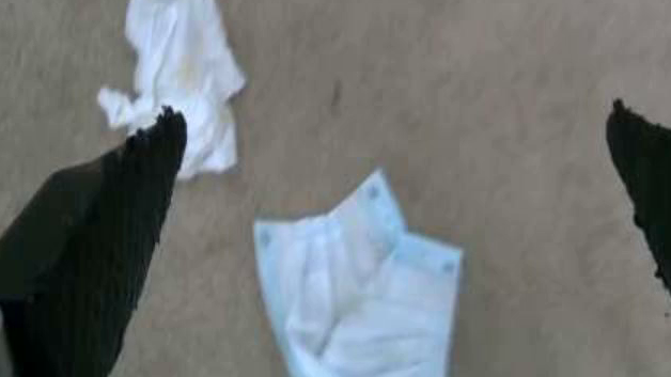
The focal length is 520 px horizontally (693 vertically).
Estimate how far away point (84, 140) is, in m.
0.361
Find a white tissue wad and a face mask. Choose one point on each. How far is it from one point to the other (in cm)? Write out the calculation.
White tissue wad: pixel (187, 71), depth ~ 34.4 cm
Face mask: pixel (358, 289), depth ~ 31.2 cm
Difference in the image plane ~ 15.2 cm
Depth difference = 34.4 - 31.2 = 3.2 cm
Distance = sqrt(difference in the image plane**2 + depth difference**2) = sqrt(15.2**2 + 3.2**2) = 15.5 cm
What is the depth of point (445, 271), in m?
0.315
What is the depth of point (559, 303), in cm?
31.8
